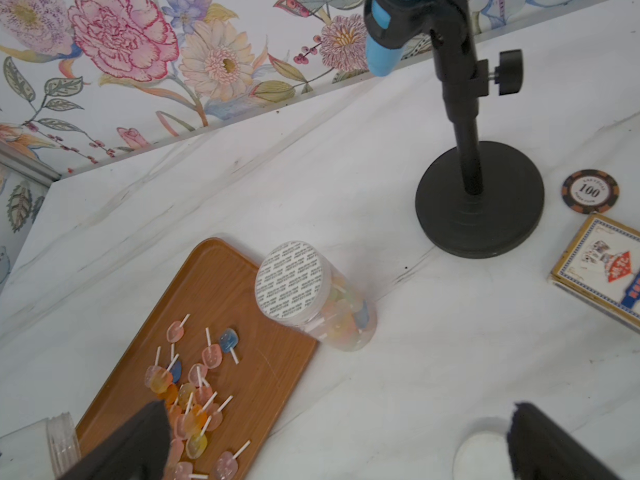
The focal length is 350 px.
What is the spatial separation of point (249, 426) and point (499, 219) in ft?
0.955

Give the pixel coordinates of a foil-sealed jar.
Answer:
(290, 283)

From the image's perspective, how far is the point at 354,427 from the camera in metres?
0.297

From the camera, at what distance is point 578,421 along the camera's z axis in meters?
0.231

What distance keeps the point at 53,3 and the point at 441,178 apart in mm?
524

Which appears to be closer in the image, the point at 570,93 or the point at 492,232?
the point at 492,232

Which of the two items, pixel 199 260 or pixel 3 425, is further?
pixel 3 425

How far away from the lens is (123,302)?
503mm

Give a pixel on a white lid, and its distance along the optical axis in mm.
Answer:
[483,477], 238 mm

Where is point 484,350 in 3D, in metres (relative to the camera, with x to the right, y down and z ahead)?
(0.133, 0.082, 0.273)

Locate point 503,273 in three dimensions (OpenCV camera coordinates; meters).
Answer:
(0.157, 0.026, 0.288)

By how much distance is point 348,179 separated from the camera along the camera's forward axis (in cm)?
40.4

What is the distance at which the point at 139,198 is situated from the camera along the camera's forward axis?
0.589 m

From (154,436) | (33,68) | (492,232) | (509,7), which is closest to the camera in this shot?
(154,436)

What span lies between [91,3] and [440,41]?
0.473m

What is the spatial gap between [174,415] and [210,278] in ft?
0.467

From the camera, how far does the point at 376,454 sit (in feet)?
0.925

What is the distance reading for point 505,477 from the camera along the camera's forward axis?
9.12 inches

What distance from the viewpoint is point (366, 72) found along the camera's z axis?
48.6 cm
